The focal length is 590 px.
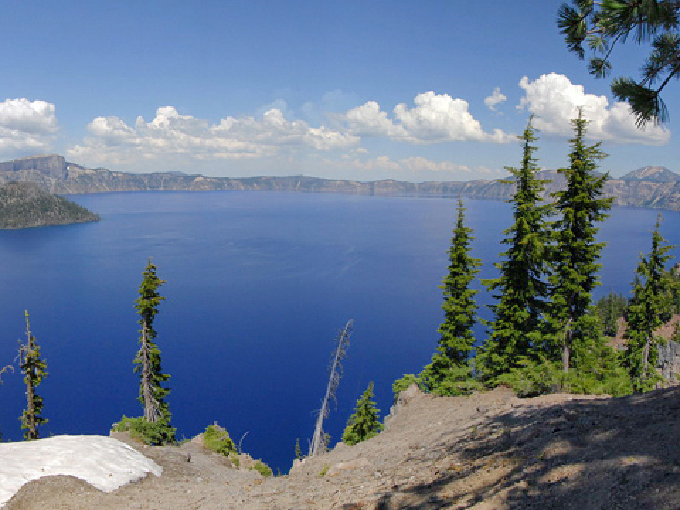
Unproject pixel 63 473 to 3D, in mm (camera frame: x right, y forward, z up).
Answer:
(-6632, 13279, -5230)

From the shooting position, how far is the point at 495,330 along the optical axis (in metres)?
24.3

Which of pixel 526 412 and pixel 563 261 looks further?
pixel 563 261

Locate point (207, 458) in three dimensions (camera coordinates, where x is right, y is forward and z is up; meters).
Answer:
(-4.92, 21.08, -7.44)

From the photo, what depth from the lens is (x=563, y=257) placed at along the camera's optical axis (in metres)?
22.9

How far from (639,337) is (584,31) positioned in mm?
32643

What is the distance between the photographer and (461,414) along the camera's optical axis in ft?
48.7

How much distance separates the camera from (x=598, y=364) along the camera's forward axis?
2396cm

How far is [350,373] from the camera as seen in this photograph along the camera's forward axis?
230 ft

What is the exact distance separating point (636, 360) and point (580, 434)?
30.2 m

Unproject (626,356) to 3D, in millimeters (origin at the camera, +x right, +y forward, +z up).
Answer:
(16180, 36507, -5830)

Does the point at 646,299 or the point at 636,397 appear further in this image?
the point at 646,299

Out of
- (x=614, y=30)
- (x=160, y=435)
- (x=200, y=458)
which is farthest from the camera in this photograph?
(x=160, y=435)

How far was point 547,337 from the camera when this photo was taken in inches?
896

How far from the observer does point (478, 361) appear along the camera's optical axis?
78.6 ft

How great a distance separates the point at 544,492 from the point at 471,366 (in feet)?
59.9

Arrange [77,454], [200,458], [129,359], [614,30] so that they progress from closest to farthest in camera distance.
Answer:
[614,30] < [77,454] < [200,458] < [129,359]

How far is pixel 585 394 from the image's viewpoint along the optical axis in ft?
49.4

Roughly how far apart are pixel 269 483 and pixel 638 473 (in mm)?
7533

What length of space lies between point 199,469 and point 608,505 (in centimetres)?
1392

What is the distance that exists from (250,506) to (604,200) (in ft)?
56.0

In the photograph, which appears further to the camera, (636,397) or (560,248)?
(560,248)

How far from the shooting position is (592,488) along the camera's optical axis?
304 inches
